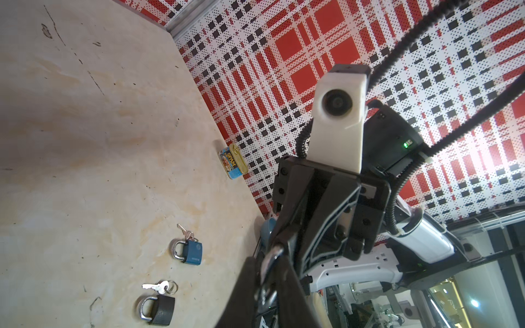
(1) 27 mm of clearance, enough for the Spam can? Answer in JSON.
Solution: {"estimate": false}
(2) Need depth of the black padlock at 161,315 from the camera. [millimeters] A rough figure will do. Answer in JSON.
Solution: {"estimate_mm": 257}
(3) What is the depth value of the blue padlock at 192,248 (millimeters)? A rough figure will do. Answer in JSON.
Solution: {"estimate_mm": 344}
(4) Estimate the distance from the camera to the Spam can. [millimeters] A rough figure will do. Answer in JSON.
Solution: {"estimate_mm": 577}
